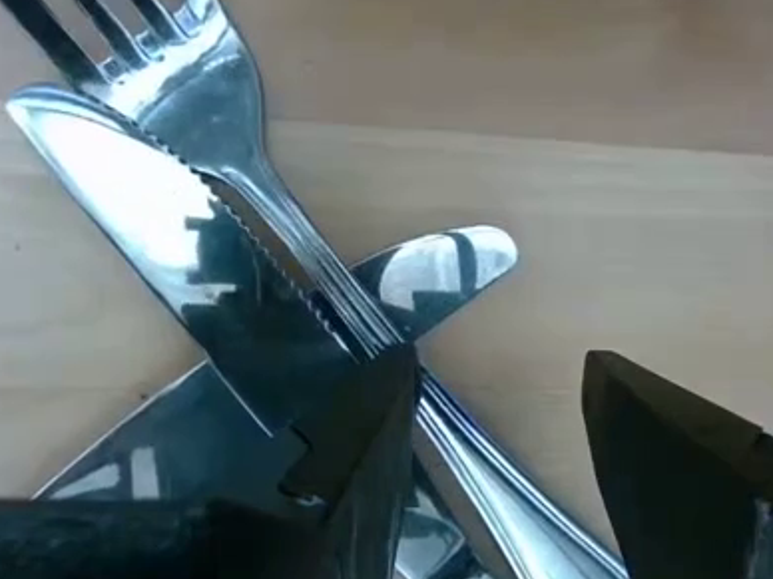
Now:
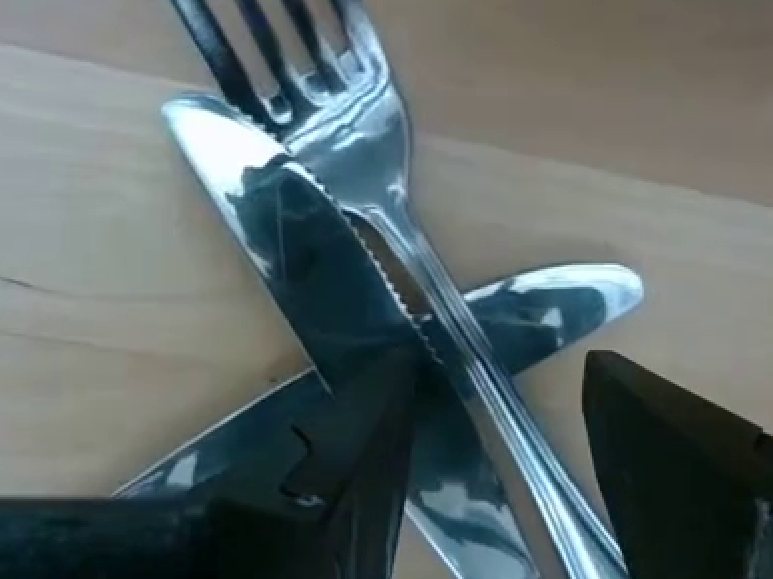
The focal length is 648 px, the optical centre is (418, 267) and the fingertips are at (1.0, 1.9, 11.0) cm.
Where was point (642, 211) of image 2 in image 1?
[506, 168]
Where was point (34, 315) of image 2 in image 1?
out of view
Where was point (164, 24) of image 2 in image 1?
out of view
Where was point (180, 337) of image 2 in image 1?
[39, 366]
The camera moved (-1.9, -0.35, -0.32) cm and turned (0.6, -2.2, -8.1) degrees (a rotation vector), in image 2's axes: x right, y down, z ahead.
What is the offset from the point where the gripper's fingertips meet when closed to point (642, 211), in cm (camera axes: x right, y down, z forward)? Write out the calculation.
Same point in image 1: (506, 168)
Lens distortion: small
Without the rotation = (506, 168) rotated by (-0.6, 2.2, 8.1) degrees = (544, 190)
Parallax in x = 544 - 642 = -98 px
Pixels from centre = 544 - 418 = 126 px
Depth = (focal length * move right - pixels from centre * move ahead) / parallax = (648 * (-1.9) - 126 * (-0.32)) / (-98) = (-1231.2 - (-40.32)) / (-98) = -1190.88 / (-98) = 12.2 cm
Right of the camera = (x - centre x) * depth / focal length = (642 - 418) * 12.2 / 648 = 4.2 cm
Down from the camera = (y - centre y) * depth / focal length = (211 - 267) * 12.2 / 648 = -1.1 cm
Offset = (right, down, depth) - fingertips = (4.2, -1.1, 12.2) - (1.0, 1.9, 11.0) = (3.2, -3.0, 1.2) cm
Between the fingers? no
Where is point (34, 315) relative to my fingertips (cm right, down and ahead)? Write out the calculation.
Same point in image 1: out of view, so can't triangulate
Depth by eye ~ 10.7 cm
Right of the camera = (x - centre x) * depth / focal length = (34 - 418) * 10.7 / 648 = -6.3 cm
Down from the camera = (y - centre y) * depth / focal length = (315 - 267) * 10.7 / 648 = 0.8 cm
Offset = (right, down, depth) - fingertips = (-6.3, 0.8, 10.7) - (1.0, 1.9, 11.0) = (-7.3, -1.1, -0.3) cm
Between the fingers? no
